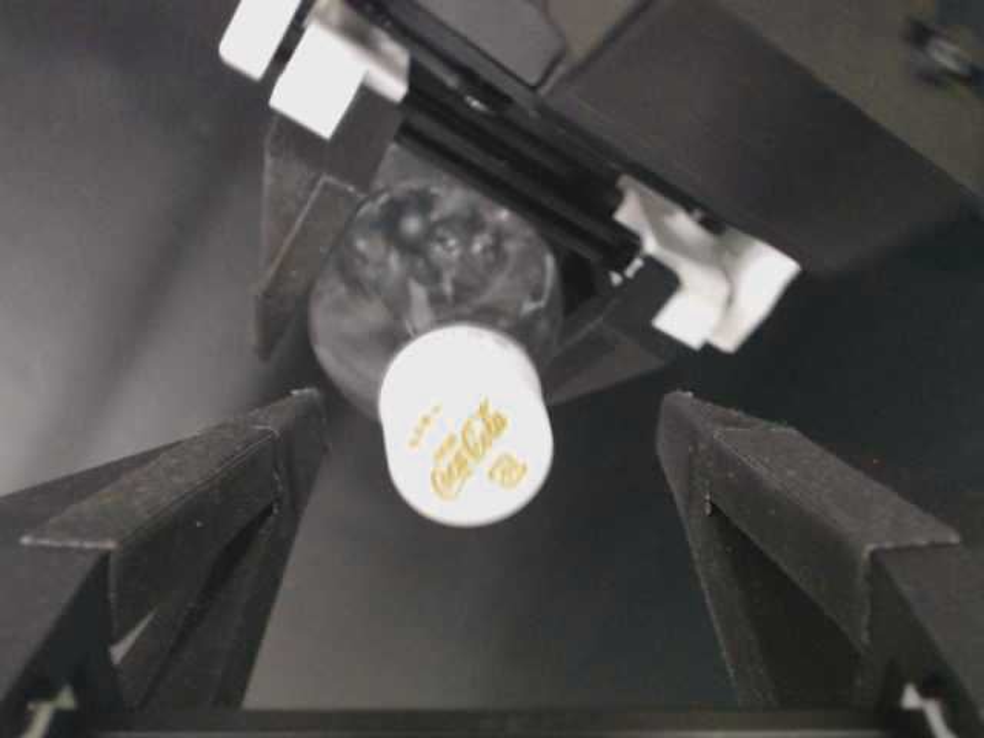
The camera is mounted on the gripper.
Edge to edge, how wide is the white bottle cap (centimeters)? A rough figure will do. 3 cm
